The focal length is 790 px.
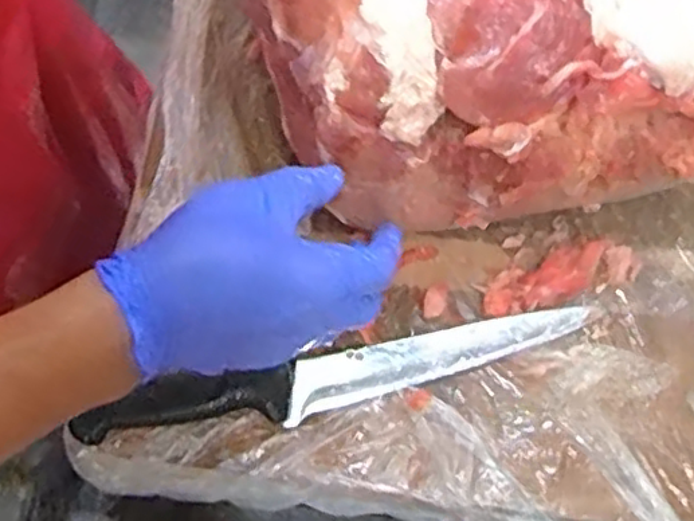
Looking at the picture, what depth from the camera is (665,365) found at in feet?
1.61

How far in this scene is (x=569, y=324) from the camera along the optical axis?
50.7cm

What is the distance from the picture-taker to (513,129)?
0.39 meters

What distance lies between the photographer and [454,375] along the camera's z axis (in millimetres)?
502

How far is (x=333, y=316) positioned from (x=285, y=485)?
0.15 metres

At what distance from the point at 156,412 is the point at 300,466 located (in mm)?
92

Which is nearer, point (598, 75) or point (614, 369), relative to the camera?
point (598, 75)

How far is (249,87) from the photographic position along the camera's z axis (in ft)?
1.89

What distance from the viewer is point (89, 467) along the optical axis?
497 mm

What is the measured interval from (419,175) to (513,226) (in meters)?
0.14

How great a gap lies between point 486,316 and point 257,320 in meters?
0.20

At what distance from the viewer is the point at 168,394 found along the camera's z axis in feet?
1.58

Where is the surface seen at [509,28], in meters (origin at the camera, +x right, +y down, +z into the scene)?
(0.075, -0.107, 0.366)

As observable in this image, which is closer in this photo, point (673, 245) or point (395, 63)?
point (395, 63)

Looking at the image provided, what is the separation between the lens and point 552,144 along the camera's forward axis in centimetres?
42.6

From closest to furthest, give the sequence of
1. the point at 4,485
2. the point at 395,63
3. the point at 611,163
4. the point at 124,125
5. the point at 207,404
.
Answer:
1. the point at 395,63
2. the point at 611,163
3. the point at 207,404
4. the point at 124,125
5. the point at 4,485

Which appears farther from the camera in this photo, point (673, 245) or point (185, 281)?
point (673, 245)

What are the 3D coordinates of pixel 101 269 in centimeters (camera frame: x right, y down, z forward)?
(-10.4, 0.4, 34.2)

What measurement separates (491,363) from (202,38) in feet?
1.01

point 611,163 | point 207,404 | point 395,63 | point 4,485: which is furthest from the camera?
point 4,485

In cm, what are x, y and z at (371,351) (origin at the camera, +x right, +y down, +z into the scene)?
(1.5, 5.7, 50.0)

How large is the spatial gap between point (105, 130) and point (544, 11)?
2.071 ft

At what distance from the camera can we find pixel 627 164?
432mm
